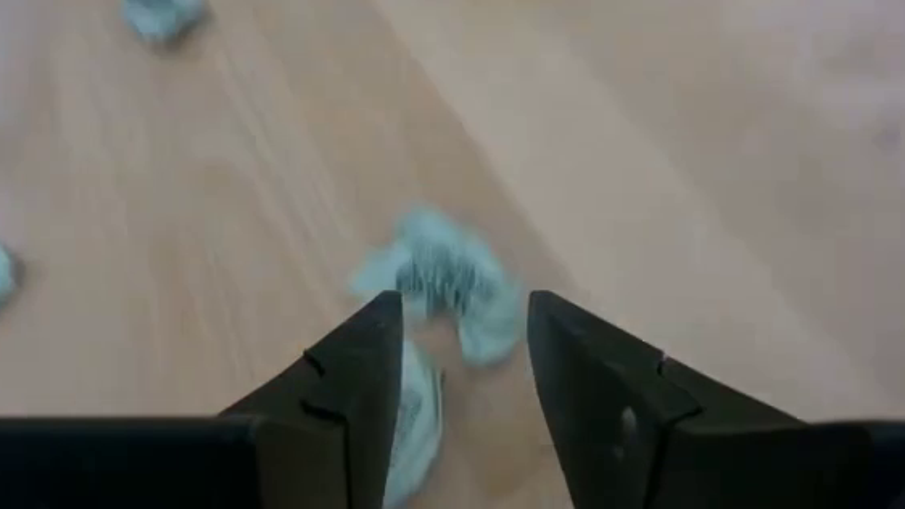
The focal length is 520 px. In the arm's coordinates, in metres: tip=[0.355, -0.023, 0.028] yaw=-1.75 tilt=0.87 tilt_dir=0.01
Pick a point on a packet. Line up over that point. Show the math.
Packet: pixel (435, 277)
Going straight down, the gripper lands at: (484, 355)
Offset right in the image ≈ -0.013 m
Offset up in the image ≈ 0.024 m
Image right, in the arm's axes = (cos(yaw), sin(yaw)) = (cos(-1.75), sin(-1.75)) = (-0.178, -0.984)
Image up, in the arm's axes = (-sin(yaw), cos(yaw)) = (0.984, -0.178)
Move = offset right × image right + offset up × image up = -0.013 × (-0.178, -0.984) + 0.024 × (0.984, -0.178) = (0.026, 0.009) m
Target = tip + move = (0.355, -0.023) + (0.026, 0.009) = (0.381, -0.014) m
Distance to move = √(0.026² + 0.009²) = 0.028 m
Lined up to begin with (within 0.02 m)? 0.028 ≥ 0.02, so no
